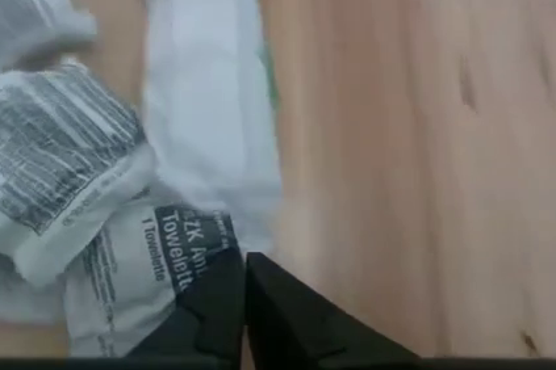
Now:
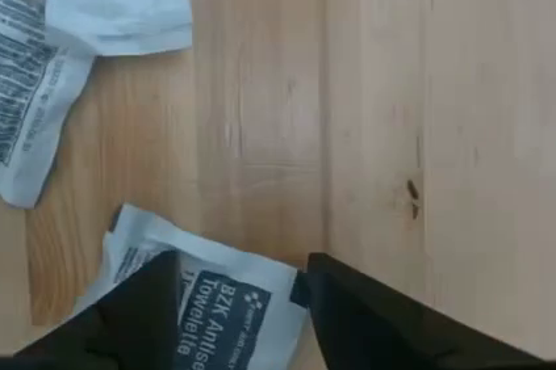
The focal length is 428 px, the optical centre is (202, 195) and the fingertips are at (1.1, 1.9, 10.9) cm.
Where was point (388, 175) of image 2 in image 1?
[504, 329]
